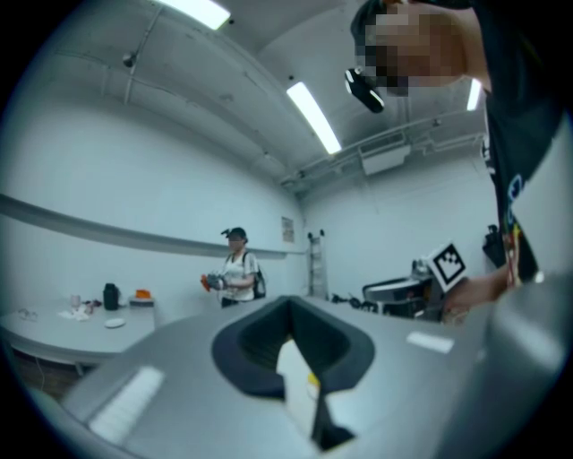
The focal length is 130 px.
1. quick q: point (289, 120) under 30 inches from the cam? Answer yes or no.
no
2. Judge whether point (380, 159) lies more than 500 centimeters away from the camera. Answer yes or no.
no
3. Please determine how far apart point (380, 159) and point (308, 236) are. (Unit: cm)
235.6
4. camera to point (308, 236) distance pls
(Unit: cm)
338.7
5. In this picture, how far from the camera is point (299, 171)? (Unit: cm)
255.6
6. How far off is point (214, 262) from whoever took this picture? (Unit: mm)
1630
